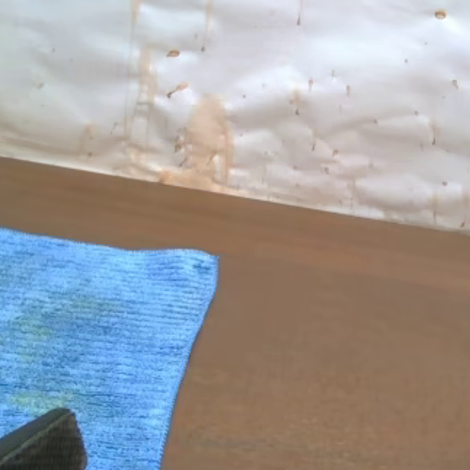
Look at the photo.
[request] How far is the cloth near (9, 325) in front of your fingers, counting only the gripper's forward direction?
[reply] 19.7 cm
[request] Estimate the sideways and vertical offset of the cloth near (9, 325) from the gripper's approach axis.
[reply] 22.1 cm to the left and 11.6 cm down
